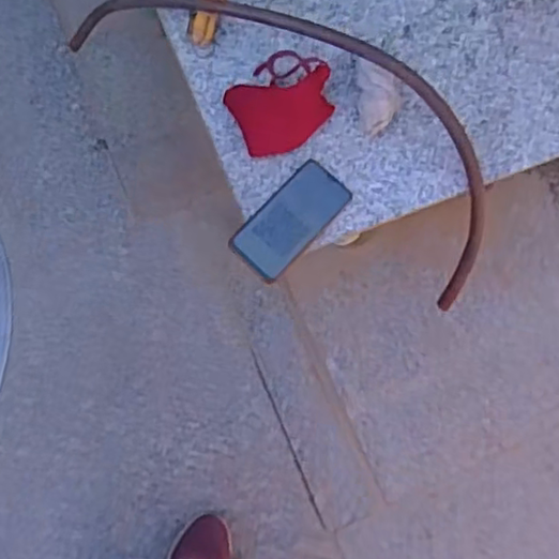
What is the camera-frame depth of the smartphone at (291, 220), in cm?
86.7
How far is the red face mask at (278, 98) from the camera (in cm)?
90.1
